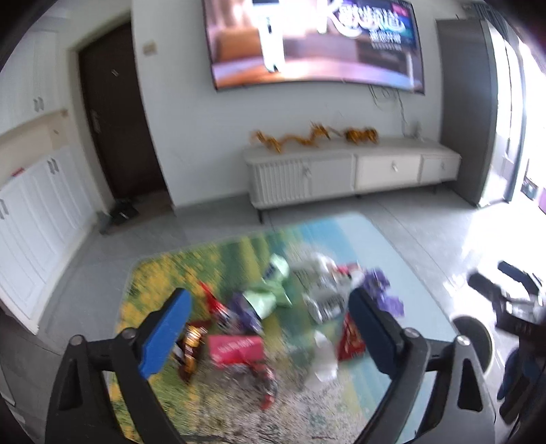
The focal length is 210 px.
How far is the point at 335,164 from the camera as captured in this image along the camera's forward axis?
1.13m

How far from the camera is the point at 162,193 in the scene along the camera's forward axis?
1900 millimetres

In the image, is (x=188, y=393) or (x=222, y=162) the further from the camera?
(x=222, y=162)

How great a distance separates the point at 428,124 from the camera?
1294 millimetres

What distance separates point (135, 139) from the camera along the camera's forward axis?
5.209 feet

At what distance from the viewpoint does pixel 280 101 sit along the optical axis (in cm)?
111.7

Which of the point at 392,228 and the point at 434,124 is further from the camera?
the point at 434,124

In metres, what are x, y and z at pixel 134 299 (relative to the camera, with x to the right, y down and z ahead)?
(-0.280, 0.143, 0.349)

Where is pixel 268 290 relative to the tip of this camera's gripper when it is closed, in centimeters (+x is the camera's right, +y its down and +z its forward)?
(-0.2, 5.8, 18.0)

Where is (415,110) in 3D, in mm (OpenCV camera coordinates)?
(1206, -993, 1208)

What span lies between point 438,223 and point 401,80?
106.4cm

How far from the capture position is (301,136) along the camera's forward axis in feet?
4.17

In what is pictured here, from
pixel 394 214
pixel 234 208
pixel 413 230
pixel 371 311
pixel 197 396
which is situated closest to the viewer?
pixel 371 311

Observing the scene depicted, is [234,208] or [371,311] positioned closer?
[371,311]

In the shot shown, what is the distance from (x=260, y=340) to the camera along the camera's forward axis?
24.8 cm

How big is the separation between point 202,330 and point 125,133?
6.952ft

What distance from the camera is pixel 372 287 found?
0.930 ft

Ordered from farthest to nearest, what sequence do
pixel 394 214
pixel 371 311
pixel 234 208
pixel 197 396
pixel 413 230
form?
1. pixel 234 208
2. pixel 394 214
3. pixel 413 230
4. pixel 197 396
5. pixel 371 311

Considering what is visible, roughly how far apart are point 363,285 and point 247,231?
39.58 inches

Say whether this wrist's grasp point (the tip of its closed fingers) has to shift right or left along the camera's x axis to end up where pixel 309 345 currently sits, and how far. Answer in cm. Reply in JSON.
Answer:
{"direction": "right", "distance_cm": 5.5}

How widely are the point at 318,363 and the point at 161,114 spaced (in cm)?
143.7

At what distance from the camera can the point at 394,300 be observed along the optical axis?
268mm

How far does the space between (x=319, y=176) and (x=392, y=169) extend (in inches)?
21.72

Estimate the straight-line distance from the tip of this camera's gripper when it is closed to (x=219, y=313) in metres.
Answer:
0.20

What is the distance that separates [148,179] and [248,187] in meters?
1.19

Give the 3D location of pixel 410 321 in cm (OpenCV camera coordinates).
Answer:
(21.9, 14.3, 25.2)

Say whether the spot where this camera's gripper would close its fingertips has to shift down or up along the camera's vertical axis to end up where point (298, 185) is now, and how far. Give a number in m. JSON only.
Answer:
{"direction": "up", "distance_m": 0.289}
